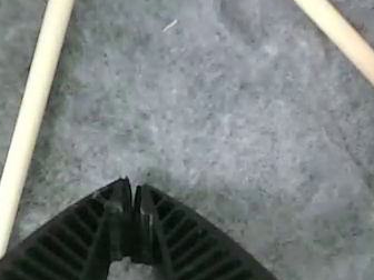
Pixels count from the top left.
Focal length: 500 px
### distance from camera to the carpet at <272, 181>?
A) 35 centimeters B) 8 centimeters C) 22 centimeters D) 13 centimeters
D)

### How much distance separates the camera from the spot at <309, 133>?
A) 21 centimeters B) 13 centimeters C) 5 centimeters D) 8 centimeters
B)

### Estimate the camera's range to the spot at <267, 193>.
A) 13 centimeters B) 24 centimeters C) 7 centimeters D) 4 centimeters
A)

### How far is the spot at <267, 193> to the spot at <269, 105>? I need it in centimetres.
2 centimeters.

### Along the viewing direction, how far away is the spot at <122, 66>?
A) 6 centimeters B) 51 centimeters C) 25 centimeters D) 12 centimeters
D)

### What is the Euclidean distance between the spot at <224, 193> and the spot at <309, 133>?
A) 6 centimeters B) 3 centimeters
B)

